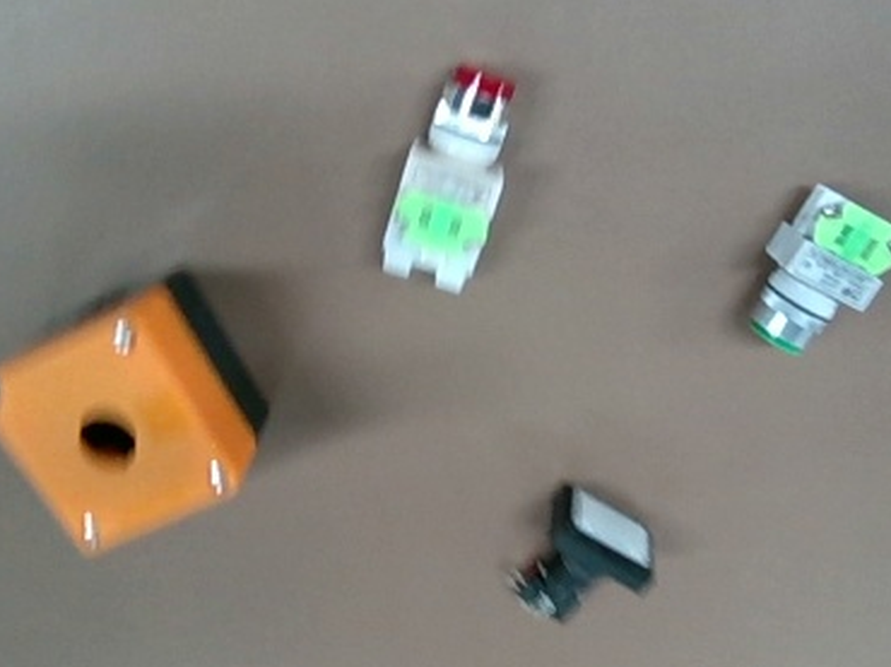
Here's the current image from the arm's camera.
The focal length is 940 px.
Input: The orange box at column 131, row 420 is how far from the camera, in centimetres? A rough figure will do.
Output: 34 centimetres
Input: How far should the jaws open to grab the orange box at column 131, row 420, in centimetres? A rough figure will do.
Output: 9 centimetres
